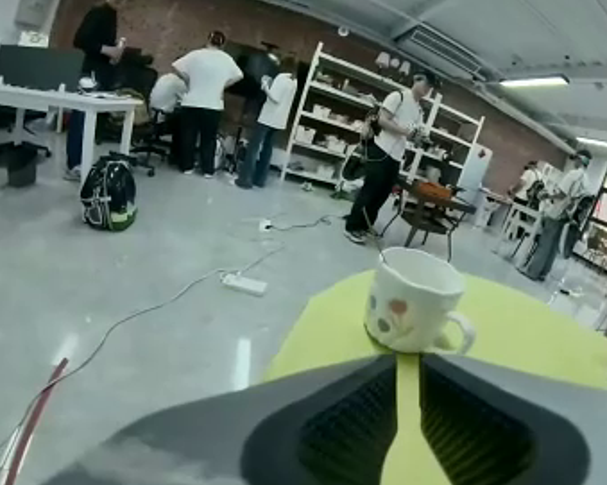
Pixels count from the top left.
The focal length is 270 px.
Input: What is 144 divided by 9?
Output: 144 divided by 9 is 16.
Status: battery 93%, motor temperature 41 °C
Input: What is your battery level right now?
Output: It's at 93%.
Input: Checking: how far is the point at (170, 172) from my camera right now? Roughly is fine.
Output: I'd say 309 centimeters.
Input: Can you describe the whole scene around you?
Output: I'm in a large indoor workspace with a shiny grey floor, where several people are standing near desks and white shelves. In front of my gripper is a white mug with a printed design, on a yellow-green surface. Cables and a power strip lie on the floor, and a dark backpack stands near a white desk.
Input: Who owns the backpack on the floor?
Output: I can't tell from the photo.
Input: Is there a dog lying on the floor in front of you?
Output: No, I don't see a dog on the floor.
